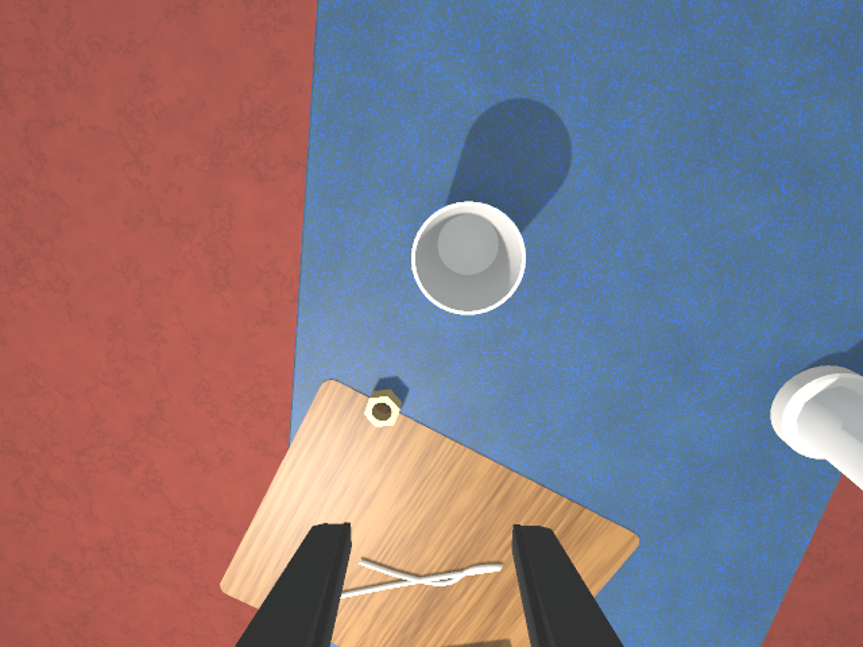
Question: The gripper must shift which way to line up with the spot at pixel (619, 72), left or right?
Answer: right

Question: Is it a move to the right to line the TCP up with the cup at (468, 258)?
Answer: yes

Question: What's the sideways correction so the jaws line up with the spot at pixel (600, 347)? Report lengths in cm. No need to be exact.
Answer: right by 16 cm

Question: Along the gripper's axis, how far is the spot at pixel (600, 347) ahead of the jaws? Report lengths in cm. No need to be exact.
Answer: 37 cm

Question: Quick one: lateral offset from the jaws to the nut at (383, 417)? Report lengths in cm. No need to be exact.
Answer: left by 5 cm

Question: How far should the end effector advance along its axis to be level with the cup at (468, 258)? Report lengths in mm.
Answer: 373 mm

